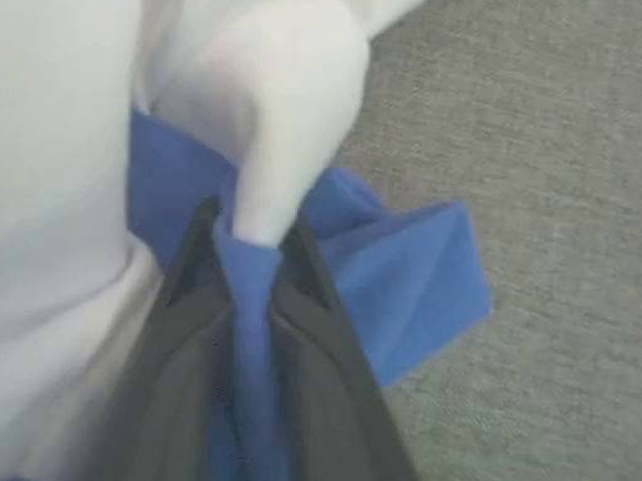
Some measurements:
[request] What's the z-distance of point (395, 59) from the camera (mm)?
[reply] 124mm.
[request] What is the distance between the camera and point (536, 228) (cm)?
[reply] 13cm.
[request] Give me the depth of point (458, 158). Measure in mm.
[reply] 125mm.
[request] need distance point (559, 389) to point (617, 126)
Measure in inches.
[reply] 2in.
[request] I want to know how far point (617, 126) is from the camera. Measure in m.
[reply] 0.13m.
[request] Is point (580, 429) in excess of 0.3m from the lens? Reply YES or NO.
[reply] NO.
